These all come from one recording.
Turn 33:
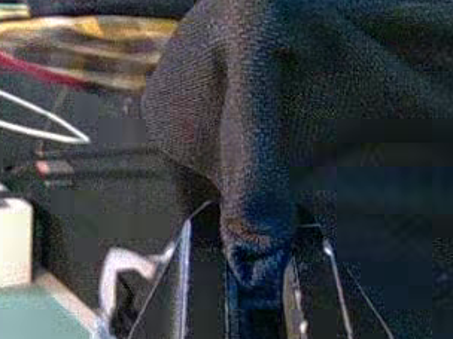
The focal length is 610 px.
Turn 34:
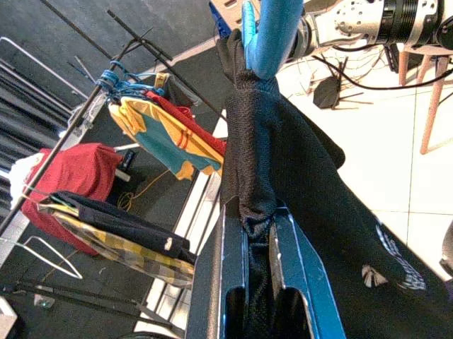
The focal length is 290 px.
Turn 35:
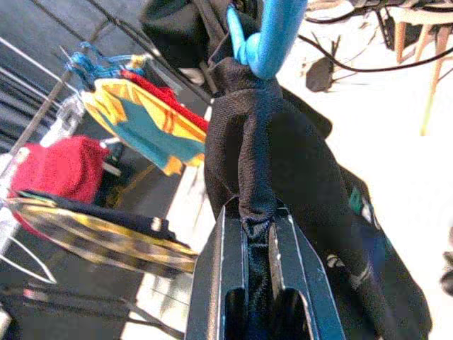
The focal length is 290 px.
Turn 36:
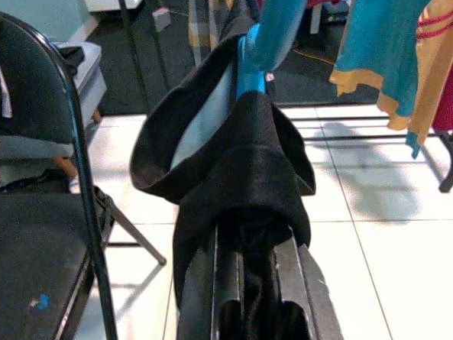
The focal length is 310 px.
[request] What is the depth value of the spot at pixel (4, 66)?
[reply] 459 mm
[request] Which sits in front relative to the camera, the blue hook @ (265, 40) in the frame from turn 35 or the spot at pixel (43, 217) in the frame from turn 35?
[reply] the blue hook @ (265, 40) in the frame from turn 35
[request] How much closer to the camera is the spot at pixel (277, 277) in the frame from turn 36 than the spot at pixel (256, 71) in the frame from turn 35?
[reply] 22 mm
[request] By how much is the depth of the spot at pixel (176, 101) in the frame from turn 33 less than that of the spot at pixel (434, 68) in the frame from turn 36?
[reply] 592 mm
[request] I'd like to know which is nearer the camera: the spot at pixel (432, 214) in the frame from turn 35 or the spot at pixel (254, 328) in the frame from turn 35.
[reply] the spot at pixel (254, 328) in the frame from turn 35
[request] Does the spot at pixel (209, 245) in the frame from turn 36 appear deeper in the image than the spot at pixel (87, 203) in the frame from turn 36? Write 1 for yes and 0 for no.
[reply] 0
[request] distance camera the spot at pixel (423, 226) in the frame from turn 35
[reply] 880 mm
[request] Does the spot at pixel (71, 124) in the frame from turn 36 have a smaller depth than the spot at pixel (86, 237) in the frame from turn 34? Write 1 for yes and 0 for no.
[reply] 1
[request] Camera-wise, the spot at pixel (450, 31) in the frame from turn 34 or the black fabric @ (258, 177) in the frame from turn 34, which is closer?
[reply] the black fabric @ (258, 177) in the frame from turn 34
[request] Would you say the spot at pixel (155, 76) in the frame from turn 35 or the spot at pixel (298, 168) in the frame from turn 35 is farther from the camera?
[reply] the spot at pixel (155, 76) in the frame from turn 35
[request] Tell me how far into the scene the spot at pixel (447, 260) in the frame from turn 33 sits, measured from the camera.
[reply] 135 mm
